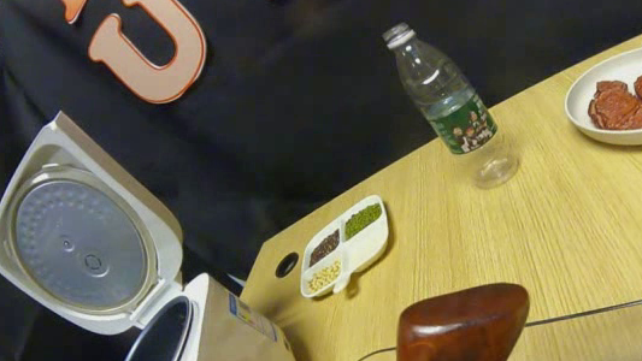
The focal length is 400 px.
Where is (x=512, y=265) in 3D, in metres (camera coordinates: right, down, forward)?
(0.167, 0.086, 0.302)

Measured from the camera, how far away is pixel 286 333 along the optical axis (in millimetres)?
501

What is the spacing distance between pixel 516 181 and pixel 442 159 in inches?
7.34

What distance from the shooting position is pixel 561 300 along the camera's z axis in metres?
0.23

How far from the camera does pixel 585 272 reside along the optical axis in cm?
23.5

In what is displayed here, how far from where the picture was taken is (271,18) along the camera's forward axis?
2.127ft

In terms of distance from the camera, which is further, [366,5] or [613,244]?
[366,5]

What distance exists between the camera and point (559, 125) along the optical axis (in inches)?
16.50

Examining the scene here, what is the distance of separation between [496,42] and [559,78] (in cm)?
12.9

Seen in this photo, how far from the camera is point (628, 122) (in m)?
0.30

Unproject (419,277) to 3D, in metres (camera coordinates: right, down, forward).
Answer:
(0.102, 0.117, 0.389)

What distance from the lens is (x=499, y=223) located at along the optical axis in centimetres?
36.3

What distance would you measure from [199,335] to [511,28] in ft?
2.14

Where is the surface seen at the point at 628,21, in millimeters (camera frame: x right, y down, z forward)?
(494, -342, 460)

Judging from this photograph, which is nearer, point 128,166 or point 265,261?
point 265,261

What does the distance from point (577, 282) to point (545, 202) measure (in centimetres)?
12.2

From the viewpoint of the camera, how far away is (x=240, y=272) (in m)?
1.13

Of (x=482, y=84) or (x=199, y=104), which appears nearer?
(x=482, y=84)

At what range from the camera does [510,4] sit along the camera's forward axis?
1.718 feet

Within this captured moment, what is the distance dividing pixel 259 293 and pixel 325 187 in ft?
1.00

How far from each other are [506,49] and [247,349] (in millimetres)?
627

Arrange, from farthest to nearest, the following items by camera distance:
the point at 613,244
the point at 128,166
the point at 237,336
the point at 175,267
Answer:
1. the point at 128,166
2. the point at 175,267
3. the point at 237,336
4. the point at 613,244

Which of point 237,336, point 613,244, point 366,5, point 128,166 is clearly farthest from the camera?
point 128,166
